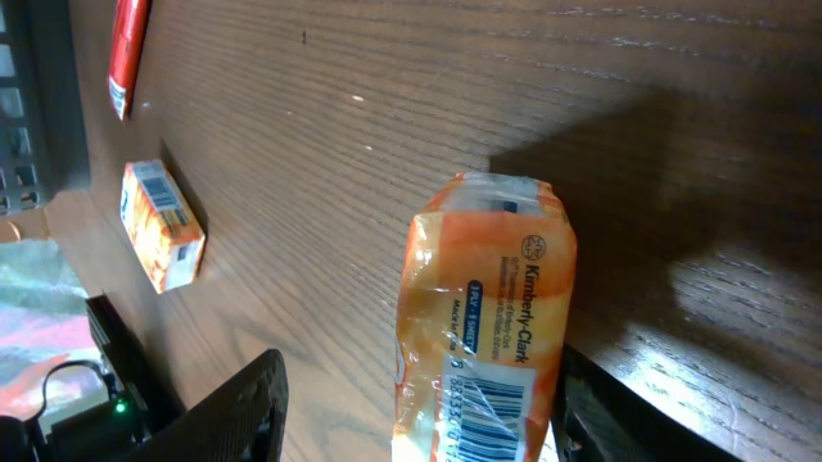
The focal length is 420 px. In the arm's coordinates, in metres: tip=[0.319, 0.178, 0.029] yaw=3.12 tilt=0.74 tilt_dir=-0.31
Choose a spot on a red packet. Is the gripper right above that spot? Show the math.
Red packet: at (123, 50)
Where the gripper would land: (498, 321)
Gap right in the image ≈ -0.273 m
Gap up in the image ≈ 0.106 m
Image right, in the arm's axes = (cos(yaw), sin(yaw)) = (cos(3.12), sin(3.12)) = (-1.000, 0.022)
Image up, in the arm's axes = (-sin(yaw), cos(yaw)) = (-0.022, -1.000)
Move = gap right × image right + gap up × image up = -0.273 × (-1.000, 0.022) + 0.106 × (-0.022, -1.000) = (0.271, -0.112) m
Target = tip + move = (0.319, 0.178) + (0.271, -0.112) = (0.590, 0.066) m
Distance to move = √(0.271² + (-0.112)²) = 0.293 m
Lined up (within 0.02 m)? 0.293 ≥ 0.02, so no
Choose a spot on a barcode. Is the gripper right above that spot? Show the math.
Barcode: at (158, 188)
Where the gripper would land: (498, 321)
Gap right in the image ≈ -0.240 m
Gap up in the image ≈ 0.020 m
Image right, in the arm's axes = (cos(yaw), sin(yaw)) = (cos(3.12), sin(3.12)) = (-1.000, 0.022)
Image up, in the arm's axes = (-sin(yaw), cos(yaw)) = (-0.022, -1.000)
Move = gap right × image right + gap up × image up = -0.240 × (-1.000, 0.022) + 0.020 × (-0.022, -1.000) = (0.240, -0.025) m
Target = tip + move = (0.319, 0.178) + (0.240, -0.025) = (0.559, 0.153) m
Distance to move = √(0.240² + (-0.025)²) = 0.241 m
Lined up (within 0.02 m)? 0.241 ≥ 0.02, so no
